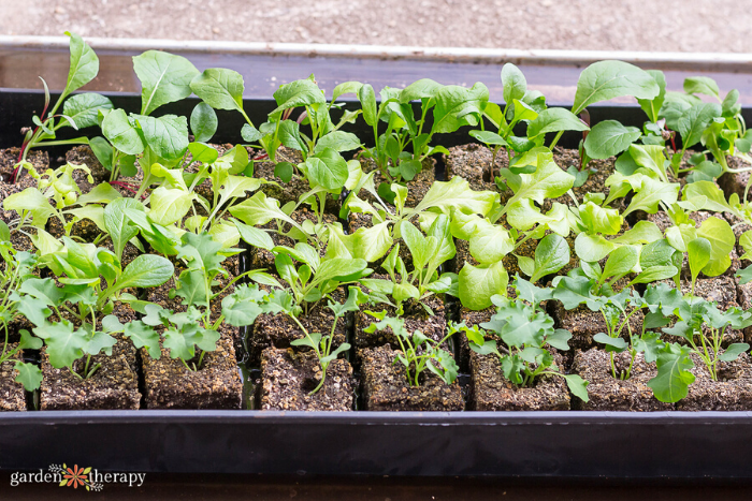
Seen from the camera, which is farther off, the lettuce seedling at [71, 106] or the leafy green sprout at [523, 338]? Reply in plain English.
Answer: The lettuce seedling.
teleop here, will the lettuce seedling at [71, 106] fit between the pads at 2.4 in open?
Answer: Yes
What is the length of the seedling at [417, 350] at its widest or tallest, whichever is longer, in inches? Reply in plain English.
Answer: around 2 in
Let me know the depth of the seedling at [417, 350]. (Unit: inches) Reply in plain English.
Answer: About 22 in.
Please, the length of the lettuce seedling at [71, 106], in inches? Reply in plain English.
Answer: Around 3 in long.
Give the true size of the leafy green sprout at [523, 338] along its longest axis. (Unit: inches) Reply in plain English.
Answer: I make the leafy green sprout at [523, 338] about 3 in.
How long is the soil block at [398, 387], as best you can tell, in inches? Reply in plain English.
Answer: About 2 in, I think.
